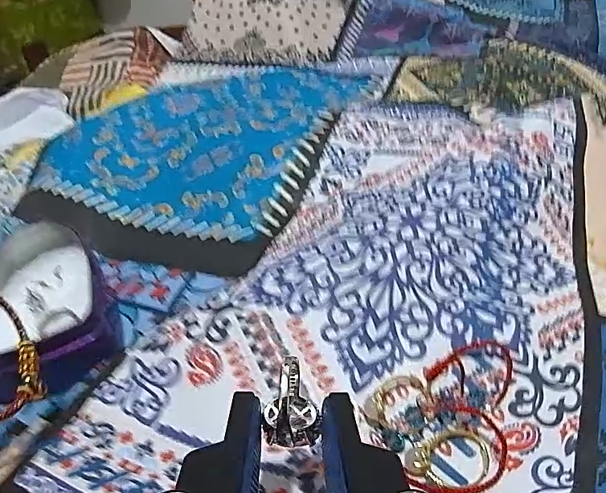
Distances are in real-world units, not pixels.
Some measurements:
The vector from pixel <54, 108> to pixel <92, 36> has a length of ninety-one centimetres.
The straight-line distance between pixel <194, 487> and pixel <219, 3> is sixty-six centimetres.
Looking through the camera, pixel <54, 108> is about ninety-one centimetres away.
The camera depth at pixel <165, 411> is sixteen centimetres.
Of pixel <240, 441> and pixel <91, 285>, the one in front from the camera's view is pixel <240, 441>.
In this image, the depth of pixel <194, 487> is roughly eight centimetres.
